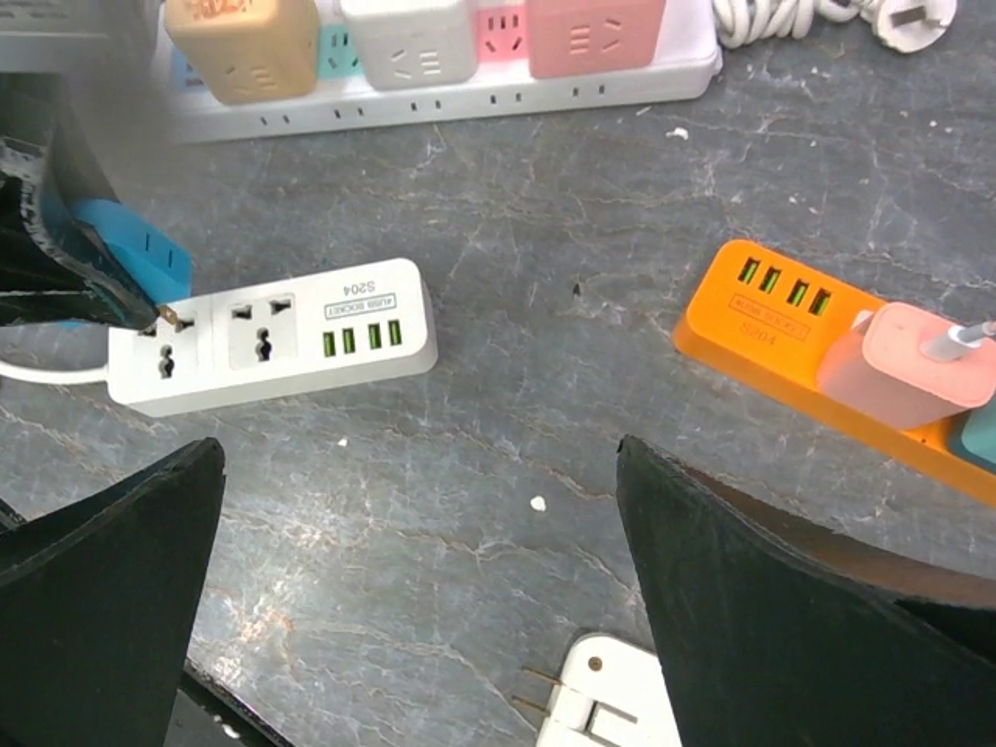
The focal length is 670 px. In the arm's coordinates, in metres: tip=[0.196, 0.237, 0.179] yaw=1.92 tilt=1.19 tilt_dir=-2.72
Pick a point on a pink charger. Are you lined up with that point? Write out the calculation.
Pink charger: at (880, 377)
Where the gripper would land if lowered straight down: (484, 519)
Offset right in the picture ≈ 0.147 m
Offset up in the picture ≈ 0.041 m
Picture right, in the arm's axes = (cos(yaw), sin(yaw)) = (cos(1.92), sin(1.92)) = (-0.342, 0.940)
Picture up, in the arm's axes = (-sin(yaw), cos(yaw)) = (-0.940, -0.342)
Move = offset right × picture right + offset up × picture up = 0.147 × (-0.342, 0.940) + 0.041 × (-0.940, -0.342) = (-0.089, 0.124) m
Target = tip + move = (0.196, 0.237) + (-0.089, 0.124) = (0.107, 0.361) m
Length of the move = √((-0.089)² + 0.124²) = 0.153 m
Lined up (within 0.02 m)? 0.153 ≥ 0.02, so no
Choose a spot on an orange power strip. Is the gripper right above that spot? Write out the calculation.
Orange power strip: at (769, 312)
Where the gripper would land if lowered straight down: (484, 519)
Offset right in the picture ≈ 0.126 m
Offset up in the picture ≈ 0.082 m
Picture right, in the arm's axes = (cos(yaw), sin(yaw)) = (cos(1.92), sin(1.92)) = (-0.342, 0.940)
Picture up, in the arm's axes = (-sin(yaw), cos(yaw)) = (-0.940, -0.342)
Move = offset right × picture right + offset up × picture up = 0.126 × (-0.342, 0.940) + 0.082 × (-0.940, -0.342) = (-0.120, 0.090) m
Target = tip + move = (0.196, 0.237) + (-0.120, 0.090) = (0.076, 0.327) m
Length of the move = √((-0.120)² + 0.090²) = 0.150 m
Lined up (within 0.02 m)? 0.150 ≥ 0.02, so no
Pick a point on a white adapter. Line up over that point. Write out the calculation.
White adapter: at (298, 335)
Where the gripper would land if lowered straight down: (484, 519)
Offset right in the picture ≈ -0.082 m
Offset up in the picture ≈ 0.083 m
Picture right, in the arm's axes = (cos(yaw), sin(yaw)) = (cos(1.92), sin(1.92)) = (-0.342, 0.940)
Picture up, in the arm's axes = (-sin(yaw), cos(yaw)) = (-0.940, -0.342)
Move = offset right × picture right + offset up × picture up = -0.082 × (-0.342, 0.940) + 0.083 × (-0.940, -0.342) = (-0.050, -0.105) m
Target = tip + move = (0.196, 0.237) + (-0.050, -0.105) = (0.146, 0.132) m
Length of the move = √((-0.050)² + (-0.105)²) = 0.116 m
Already lined up (within 0.02 m)? 0.116 ≥ 0.02, so no
